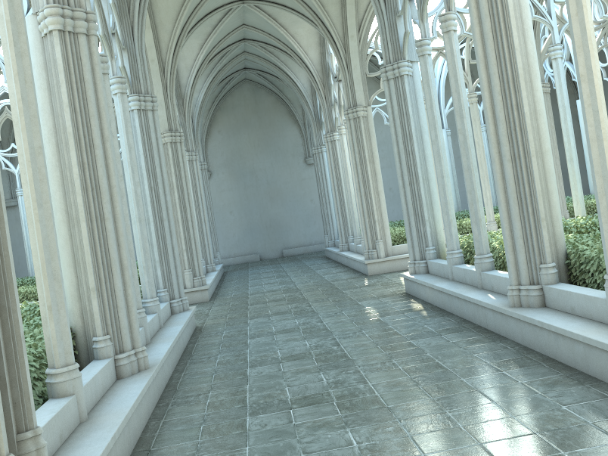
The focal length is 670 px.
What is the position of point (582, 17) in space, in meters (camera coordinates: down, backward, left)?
(-1.76, -5.51, -2.33)

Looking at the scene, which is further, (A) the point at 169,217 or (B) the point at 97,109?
(A) the point at 169,217

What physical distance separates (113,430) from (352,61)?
41.7ft

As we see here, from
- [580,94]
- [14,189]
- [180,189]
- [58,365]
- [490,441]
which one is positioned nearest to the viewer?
[490,441]

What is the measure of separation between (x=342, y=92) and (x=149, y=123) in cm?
813

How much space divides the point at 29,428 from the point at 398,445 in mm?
2445

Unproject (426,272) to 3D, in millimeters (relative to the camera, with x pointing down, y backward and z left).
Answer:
(771, -11593, -2128)

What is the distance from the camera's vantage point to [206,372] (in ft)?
26.4

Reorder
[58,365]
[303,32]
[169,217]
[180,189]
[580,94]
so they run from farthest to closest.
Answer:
[303,32] > [180,189] > [169,217] > [580,94] > [58,365]

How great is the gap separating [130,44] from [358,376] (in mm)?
7251

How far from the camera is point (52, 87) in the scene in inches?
264

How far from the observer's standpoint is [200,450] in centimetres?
526

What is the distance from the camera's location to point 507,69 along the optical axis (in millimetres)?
7010

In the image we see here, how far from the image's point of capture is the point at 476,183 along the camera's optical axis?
29.2ft

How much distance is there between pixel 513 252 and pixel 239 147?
882 inches

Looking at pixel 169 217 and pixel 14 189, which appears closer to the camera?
pixel 169 217

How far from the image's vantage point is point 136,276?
8.57 metres

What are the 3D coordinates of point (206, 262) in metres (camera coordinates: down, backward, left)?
(1.06, -20.56, 2.96)

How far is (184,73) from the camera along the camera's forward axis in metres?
20.0

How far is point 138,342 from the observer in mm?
6922

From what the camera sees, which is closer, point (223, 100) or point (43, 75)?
point (43, 75)

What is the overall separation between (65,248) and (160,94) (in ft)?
31.6

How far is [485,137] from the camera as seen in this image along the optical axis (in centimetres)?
2528
